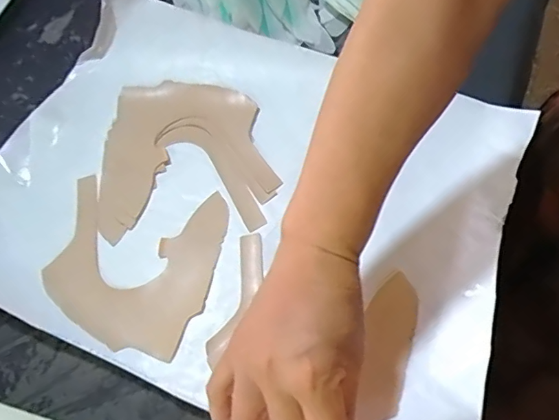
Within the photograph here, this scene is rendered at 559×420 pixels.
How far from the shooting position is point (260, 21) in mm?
543

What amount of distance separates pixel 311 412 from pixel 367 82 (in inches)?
7.47

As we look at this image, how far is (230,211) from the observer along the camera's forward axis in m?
0.455

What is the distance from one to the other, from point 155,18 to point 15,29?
195mm

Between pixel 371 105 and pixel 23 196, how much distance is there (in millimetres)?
380

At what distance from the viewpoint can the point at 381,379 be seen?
0.357 m

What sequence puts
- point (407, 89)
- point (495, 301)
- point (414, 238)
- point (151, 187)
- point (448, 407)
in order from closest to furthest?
1. point (407, 89)
2. point (448, 407)
3. point (495, 301)
4. point (414, 238)
5. point (151, 187)

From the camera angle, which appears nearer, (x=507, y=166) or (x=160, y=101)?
(x=507, y=166)

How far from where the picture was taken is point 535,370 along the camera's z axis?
1.595ft

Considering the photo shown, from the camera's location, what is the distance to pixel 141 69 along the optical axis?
20.83 inches

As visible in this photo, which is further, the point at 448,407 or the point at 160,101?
the point at 160,101

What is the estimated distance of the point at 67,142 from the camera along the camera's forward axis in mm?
505

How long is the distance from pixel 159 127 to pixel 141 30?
11.8 centimetres

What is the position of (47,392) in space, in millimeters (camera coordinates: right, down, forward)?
(-187, 146, 393)

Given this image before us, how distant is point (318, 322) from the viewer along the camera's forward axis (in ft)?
0.927

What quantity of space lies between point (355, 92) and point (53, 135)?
13.69 inches

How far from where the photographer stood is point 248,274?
1.366 feet

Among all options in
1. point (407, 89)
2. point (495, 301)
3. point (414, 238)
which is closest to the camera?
point (407, 89)

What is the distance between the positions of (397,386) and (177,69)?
0.389m

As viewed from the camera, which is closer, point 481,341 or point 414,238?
point 481,341

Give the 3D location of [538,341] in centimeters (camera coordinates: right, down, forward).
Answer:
(25.1, 12.7, 47.4)

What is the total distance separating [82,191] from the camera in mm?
473

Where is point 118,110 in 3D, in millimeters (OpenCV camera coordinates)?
(-170, -105, 515)
